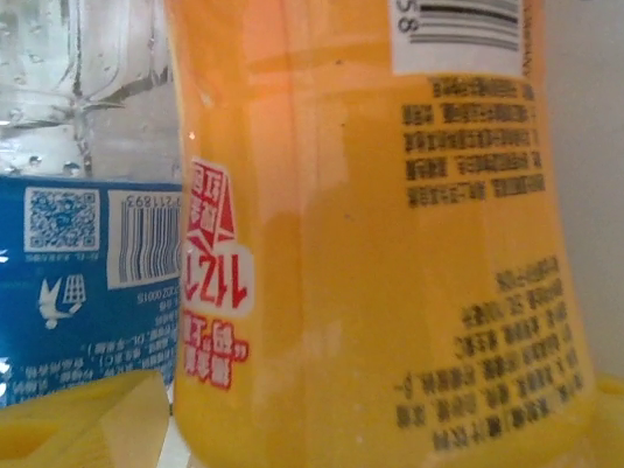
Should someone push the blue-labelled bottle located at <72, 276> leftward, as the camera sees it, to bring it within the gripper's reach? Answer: No.
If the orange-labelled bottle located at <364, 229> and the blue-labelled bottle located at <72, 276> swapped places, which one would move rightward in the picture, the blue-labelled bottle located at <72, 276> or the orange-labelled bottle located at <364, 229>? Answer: The blue-labelled bottle.
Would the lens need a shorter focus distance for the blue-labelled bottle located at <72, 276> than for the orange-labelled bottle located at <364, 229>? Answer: No.
